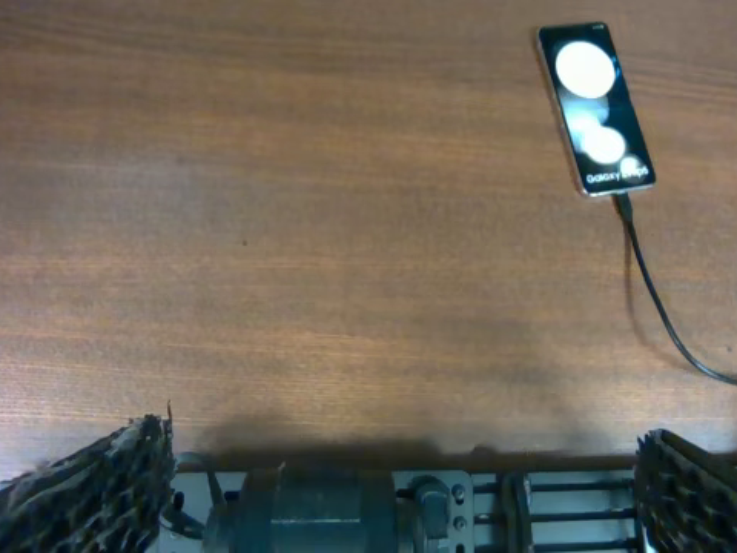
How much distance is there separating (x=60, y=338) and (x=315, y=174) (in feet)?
0.715

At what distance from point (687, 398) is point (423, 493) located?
23.2cm

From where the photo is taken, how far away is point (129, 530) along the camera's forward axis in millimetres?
87

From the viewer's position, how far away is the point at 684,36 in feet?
1.488

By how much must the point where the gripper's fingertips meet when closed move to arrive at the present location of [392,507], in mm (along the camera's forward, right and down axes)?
(114, 2, 63)

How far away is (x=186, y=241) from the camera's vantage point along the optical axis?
0.389m

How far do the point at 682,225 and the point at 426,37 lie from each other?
0.919ft

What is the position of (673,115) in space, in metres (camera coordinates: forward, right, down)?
(0.434, 0.281, -0.148)

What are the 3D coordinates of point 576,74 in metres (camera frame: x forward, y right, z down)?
(0.432, 0.187, -0.182)

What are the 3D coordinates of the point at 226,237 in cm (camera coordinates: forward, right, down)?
(39.1, -10.7, -3.0)

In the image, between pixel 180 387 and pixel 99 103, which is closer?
pixel 180 387

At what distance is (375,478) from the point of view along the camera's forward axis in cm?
22.1

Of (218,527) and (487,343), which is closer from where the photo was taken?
(218,527)

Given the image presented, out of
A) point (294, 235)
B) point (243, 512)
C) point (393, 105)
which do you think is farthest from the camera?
point (393, 105)

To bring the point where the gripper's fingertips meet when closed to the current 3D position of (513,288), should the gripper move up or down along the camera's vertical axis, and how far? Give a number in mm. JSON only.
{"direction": "up", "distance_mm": 25}

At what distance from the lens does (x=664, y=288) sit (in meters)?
0.398

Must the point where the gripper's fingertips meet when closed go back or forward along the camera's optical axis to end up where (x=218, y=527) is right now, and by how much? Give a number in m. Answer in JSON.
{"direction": "forward", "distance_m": 0.122}

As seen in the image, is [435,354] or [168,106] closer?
[435,354]

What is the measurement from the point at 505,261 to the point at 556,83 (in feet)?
0.567

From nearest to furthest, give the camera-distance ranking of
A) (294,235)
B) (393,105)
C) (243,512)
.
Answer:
1. (243,512)
2. (294,235)
3. (393,105)

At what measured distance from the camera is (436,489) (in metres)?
0.331

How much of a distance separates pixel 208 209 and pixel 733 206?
451 mm

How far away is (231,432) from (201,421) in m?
0.022

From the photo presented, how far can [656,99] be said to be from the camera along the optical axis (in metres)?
0.436

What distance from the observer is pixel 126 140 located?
404mm

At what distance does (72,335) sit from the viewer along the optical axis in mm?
371

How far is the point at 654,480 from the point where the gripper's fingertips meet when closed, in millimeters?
47
